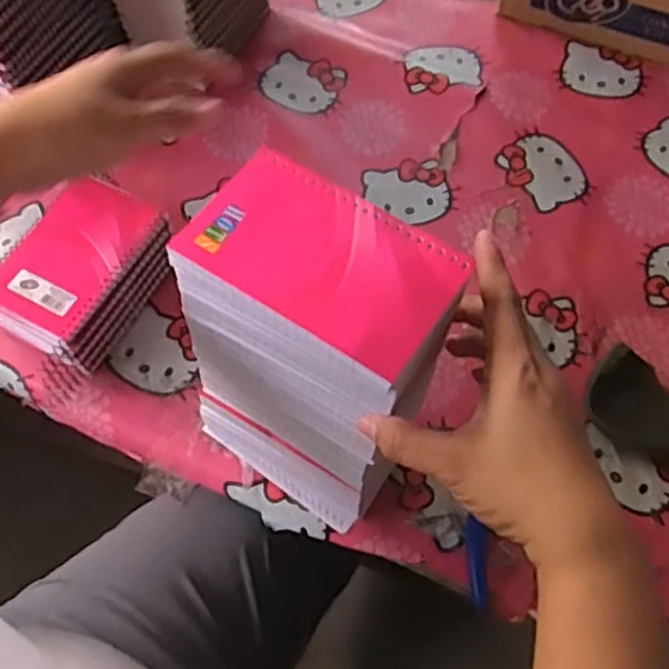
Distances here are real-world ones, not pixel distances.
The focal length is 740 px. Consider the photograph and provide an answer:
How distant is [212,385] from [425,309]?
19.9cm

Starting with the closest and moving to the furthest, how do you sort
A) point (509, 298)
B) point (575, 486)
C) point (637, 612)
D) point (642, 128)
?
point (637, 612), point (575, 486), point (509, 298), point (642, 128)

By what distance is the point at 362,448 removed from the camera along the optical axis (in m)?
0.42

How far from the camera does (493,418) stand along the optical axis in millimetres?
346

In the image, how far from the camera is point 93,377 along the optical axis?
575mm

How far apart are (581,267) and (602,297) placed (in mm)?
32

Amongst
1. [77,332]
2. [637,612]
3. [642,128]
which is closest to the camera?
[637,612]

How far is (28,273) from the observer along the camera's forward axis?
544 millimetres

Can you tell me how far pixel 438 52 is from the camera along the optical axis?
0.75 metres

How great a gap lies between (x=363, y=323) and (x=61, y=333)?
280 millimetres

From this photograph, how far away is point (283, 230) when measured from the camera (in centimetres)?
37.3

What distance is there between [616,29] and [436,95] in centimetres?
19.2

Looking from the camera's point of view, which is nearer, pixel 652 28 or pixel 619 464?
pixel 619 464

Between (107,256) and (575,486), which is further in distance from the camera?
(107,256)

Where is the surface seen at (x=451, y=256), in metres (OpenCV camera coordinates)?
(0.058, -0.039, 0.368)

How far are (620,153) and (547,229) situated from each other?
117 millimetres

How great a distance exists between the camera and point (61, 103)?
0.38 metres

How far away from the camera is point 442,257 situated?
36.7 centimetres

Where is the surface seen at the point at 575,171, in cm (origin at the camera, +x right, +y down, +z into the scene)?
(22.0, -14.9, 68.2)

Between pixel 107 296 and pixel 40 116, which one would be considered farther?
pixel 107 296

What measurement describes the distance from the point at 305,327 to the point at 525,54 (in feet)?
1.75

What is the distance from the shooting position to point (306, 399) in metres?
0.42

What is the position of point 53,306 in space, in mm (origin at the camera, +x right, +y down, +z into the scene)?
(-207, -20, 539)
